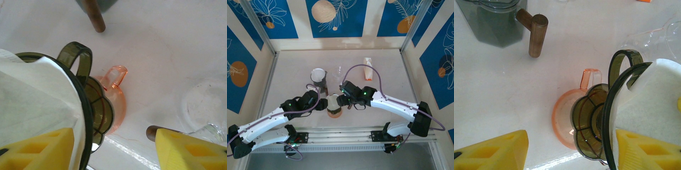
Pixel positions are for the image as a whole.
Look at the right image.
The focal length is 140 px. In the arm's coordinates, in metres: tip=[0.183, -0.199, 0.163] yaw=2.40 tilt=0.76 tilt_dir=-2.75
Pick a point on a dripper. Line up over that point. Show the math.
Dripper: at (590, 124)
Spot straight below the gripper: (536, 125)
Gap right in the image ≈ 0.050 m
Gap up in the image ≈ 0.003 m
Image right, in the arm's axes = (cos(yaw), sin(yaw)) = (cos(2.40), sin(2.40)) = (-0.737, 0.675)
Image up, in the arm's axes = (-sin(yaw), cos(yaw)) = (-0.675, -0.737)
Move = gap right × image right + gap up × image up = 0.050 × (-0.737, 0.675) + 0.003 × (-0.675, -0.737) = (-0.039, 0.032) m
Target = tip + move = (0.183, -0.199) + (-0.039, 0.032) = (0.144, -0.167) m
Distance to move = √((-0.039)² + 0.032²) = 0.050 m
Lined up to begin with (within 0.02 m)? 0.050 ≥ 0.02, so no
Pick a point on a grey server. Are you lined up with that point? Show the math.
Grey server: at (496, 24)
Spot straight below the gripper: (536, 125)
Gap right in the image ≈ -0.065 m
Gap up in the image ≈ 0.129 m
Image right, in the arm's axes = (cos(yaw), sin(yaw)) = (cos(2.40), sin(2.40)) = (-0.737, 0.675)
Image up, in the arm's axes = (-sin(yaw), cos(yaw)) = (-0.675, -0.737)
Move = gap right × image right + gap up × image up = -0.065 × (-0.737, 0.675) + 0.129 × (-0.675, -0.737) = (-0.039, -0.139) m
Target = tip + move = (0.183, -0.199) + (-0.039, -0.139) = (0.144, -0.338) m
Distance to move = √((-0.039)² + (-0.139)²) = 0.144 m
Lined up (within 0.02 m)? 0.144 ≥ 0.02, so no
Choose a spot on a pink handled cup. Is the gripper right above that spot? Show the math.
Pink handled cup: at (562, 122)
Spot straight below the gripper: (536, 125)
Gap right in the image ≈ 0.045 m
Gap up in the image ≈ 0.003 m
Image right, in the arm's axes = (cos(yaw), sin(yaw)) = (cos(2.40), sin(2.40)) = (-0.737, 0.675)
Image up, in the arm's axes = (-sin(yaw), cos(yaw)) = (-0.675, -0.737)
Move = gap right × image right + gap up × image up = 0.045 × (-0.737, 0.675) + 0.003 × (-0.675, -0.737) = (-0.035, 0.028) m
Target = tip + move = (0.183, -0.199) + (-0.035, 0.028) = (0.148, -0.171) m
Distance to move = √((-0.035)² + 0.028²) = 0.045 m
Lined up (within 0.02 m)? 0.045 ≥ 0.02, so no
